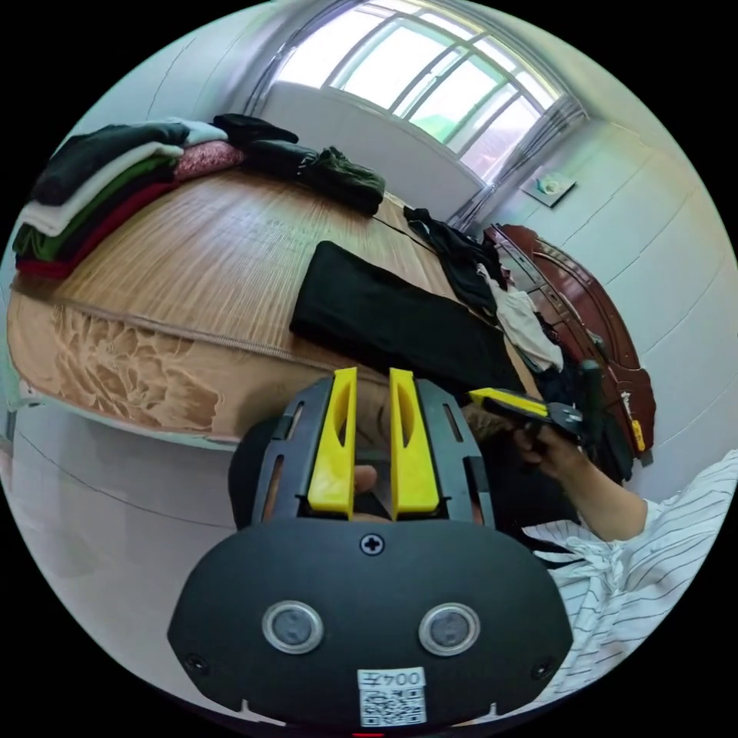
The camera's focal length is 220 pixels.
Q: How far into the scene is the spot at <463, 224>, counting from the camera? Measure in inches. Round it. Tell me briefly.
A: The distance between the lens and the spot at <463, 224> is 84 inches.
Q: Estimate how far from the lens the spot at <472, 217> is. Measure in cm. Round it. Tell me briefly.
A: From the viewpoint of this photo, the spot at <472, 217> is 206 centimeters away.
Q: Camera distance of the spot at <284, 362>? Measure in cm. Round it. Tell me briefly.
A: The camera is separated from the spot at <284, 362> by 25 centimeters.
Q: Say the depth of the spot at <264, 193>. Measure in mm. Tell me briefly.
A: The spot at <264, 193> sits 462 millimeters from the camera.
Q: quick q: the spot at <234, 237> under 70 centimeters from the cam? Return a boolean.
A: true
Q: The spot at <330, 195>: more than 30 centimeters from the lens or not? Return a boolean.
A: true
